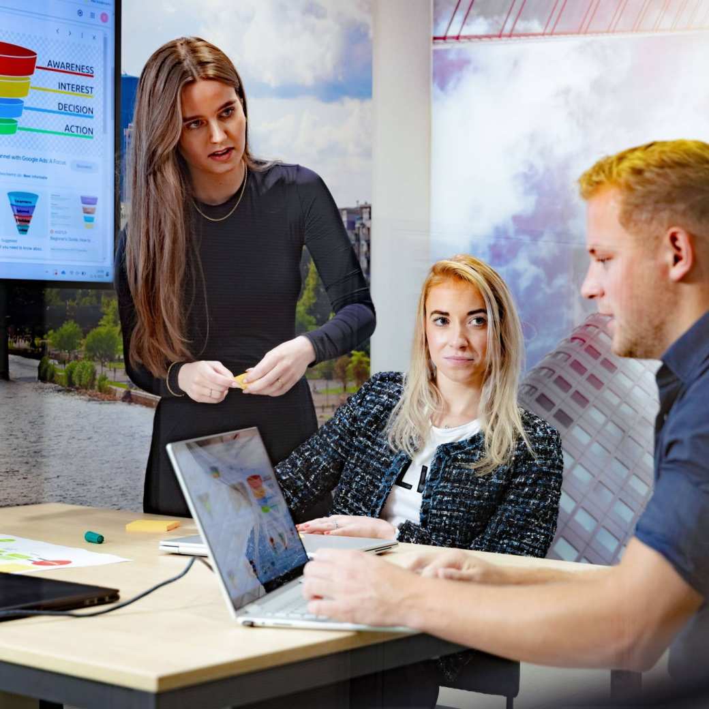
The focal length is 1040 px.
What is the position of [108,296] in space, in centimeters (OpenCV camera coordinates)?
(-64, -15, 272)

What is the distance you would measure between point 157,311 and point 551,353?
1.27 meters

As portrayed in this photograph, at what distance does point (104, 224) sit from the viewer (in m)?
2.69

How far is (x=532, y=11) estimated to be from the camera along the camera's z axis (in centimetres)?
172

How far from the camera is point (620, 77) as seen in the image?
5.30ft

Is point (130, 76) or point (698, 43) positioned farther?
point (130, 76)

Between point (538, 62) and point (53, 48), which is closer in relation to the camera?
point (538, 62)

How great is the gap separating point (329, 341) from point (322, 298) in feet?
0.37

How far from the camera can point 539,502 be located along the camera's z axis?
192cm

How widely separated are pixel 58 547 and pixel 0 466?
829 mm

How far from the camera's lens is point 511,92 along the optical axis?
176cm

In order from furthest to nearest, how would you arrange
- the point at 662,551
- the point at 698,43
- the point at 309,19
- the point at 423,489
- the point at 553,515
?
the point at 309,19 > the point at 423,489 > the point at 553,515 > the point at 698,43 > the point at 662,551

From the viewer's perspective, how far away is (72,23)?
8.82ft

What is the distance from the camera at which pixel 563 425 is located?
1740mm

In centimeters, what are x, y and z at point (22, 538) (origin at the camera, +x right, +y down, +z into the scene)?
(-67, 37, 210)

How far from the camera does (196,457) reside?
1409 mm

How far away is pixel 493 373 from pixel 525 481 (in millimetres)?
284

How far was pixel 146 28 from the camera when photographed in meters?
2.67

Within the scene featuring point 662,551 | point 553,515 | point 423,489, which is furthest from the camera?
point 423,489

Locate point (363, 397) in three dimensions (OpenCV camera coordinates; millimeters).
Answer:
(19, 96, 2340)

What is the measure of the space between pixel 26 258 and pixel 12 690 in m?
1.56

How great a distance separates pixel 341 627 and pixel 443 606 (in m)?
0.14

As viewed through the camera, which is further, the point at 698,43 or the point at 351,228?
the point at 351,228
